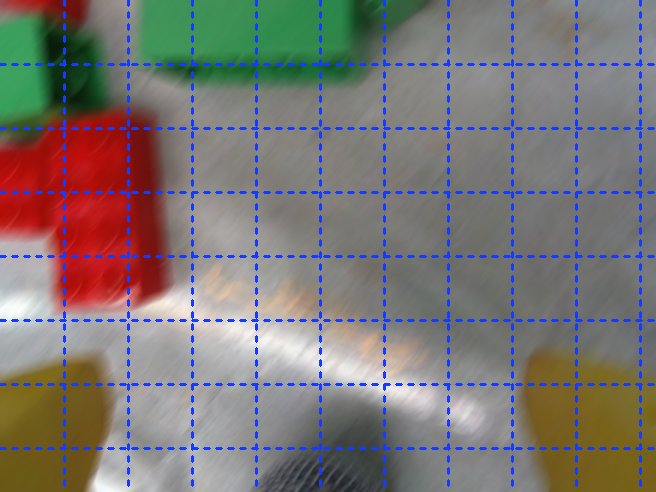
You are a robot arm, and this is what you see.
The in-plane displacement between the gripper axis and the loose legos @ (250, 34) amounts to 1.7cm left and 5.1cm up.
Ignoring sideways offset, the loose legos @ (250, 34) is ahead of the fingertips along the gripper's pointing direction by 7.5cm.
